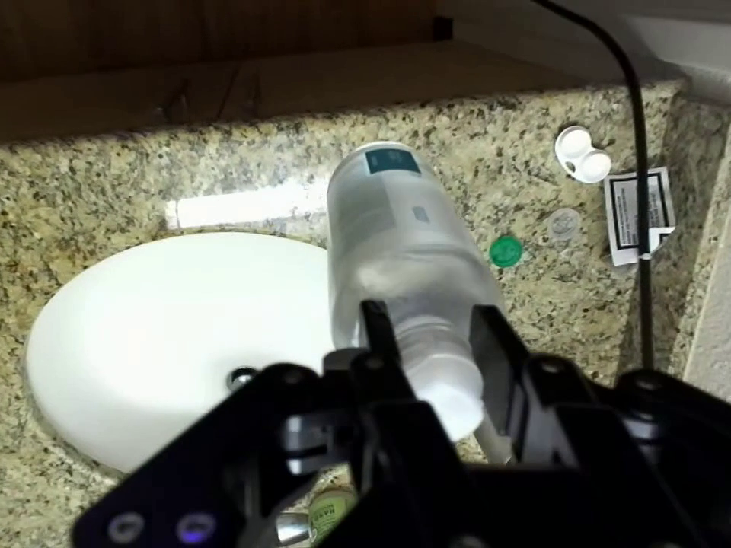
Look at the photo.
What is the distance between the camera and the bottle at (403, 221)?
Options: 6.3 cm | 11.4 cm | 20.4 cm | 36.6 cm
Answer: 20.4 cm
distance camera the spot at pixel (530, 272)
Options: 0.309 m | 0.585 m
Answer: 0.585 m
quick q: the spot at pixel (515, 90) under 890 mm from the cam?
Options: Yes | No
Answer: Yes
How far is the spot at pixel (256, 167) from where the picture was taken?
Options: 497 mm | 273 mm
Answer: 497 mm
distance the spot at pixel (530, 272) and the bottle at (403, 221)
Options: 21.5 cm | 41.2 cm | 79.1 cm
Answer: 41.2 cm
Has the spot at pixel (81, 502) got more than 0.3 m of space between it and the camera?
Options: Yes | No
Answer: Yes
